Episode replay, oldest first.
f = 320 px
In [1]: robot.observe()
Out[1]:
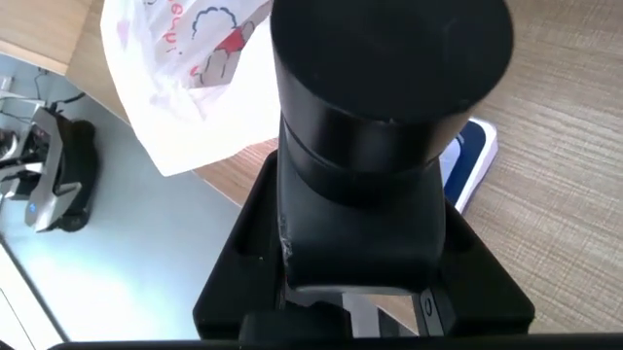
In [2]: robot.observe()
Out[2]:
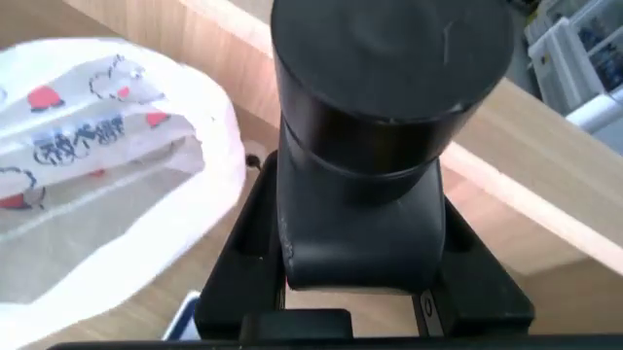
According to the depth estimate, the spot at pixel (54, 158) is thirteen inches from the camera.
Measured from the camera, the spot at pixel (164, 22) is eighteen inches away.
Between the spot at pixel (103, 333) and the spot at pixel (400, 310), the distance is fifteen inches.
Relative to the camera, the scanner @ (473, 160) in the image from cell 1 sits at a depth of nine inches.
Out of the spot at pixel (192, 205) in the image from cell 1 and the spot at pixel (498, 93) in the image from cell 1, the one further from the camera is the spot at pixel (192, 205) in the image from cell 1.
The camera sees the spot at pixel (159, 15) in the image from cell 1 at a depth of thirteen inches.
